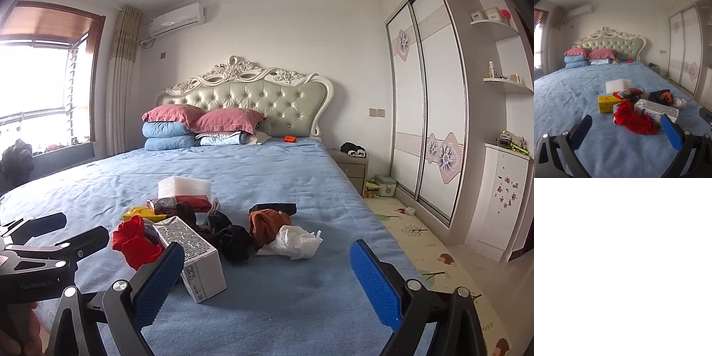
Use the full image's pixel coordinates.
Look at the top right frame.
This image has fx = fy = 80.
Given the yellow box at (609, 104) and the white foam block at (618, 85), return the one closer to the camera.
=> The yellow box.
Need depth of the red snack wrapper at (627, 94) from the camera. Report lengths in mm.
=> 252mm.
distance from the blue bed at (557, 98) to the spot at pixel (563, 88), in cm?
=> 15.3cm.
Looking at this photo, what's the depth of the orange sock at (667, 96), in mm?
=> 256mm.
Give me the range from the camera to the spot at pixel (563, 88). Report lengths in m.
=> 0.462m.
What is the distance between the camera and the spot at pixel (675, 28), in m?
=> 1.423m.
